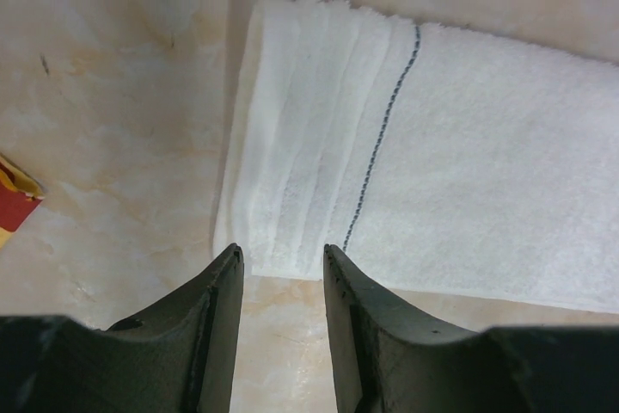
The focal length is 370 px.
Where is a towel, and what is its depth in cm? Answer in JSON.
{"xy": [435, 145], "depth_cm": 20.1}
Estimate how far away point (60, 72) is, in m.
0.164
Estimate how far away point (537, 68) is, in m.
0.188
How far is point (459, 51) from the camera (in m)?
0.179
